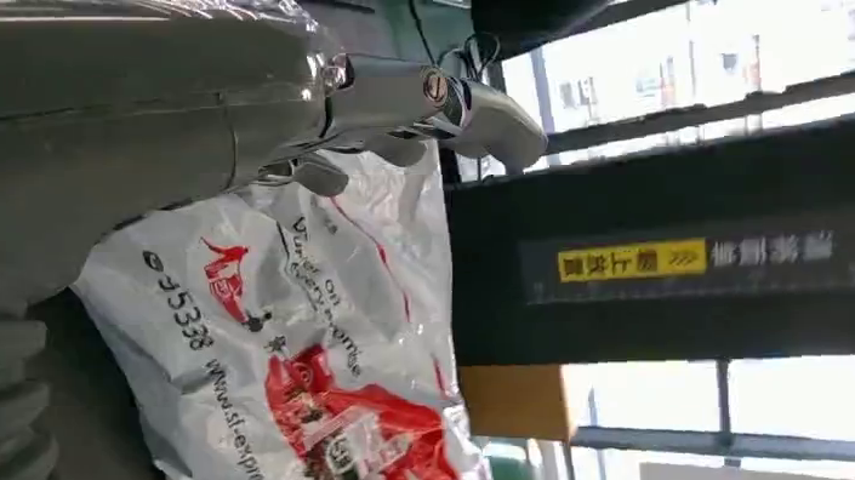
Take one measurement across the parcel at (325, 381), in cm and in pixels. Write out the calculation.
True size ≈ 12.5 cm
Edges: (141, 417), (454, 357)
Size in the image = √((454 - 141)² + (417 - 357)²) = 319 px
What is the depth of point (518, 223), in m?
0.34
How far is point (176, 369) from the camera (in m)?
0.15
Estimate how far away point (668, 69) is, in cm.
208.5
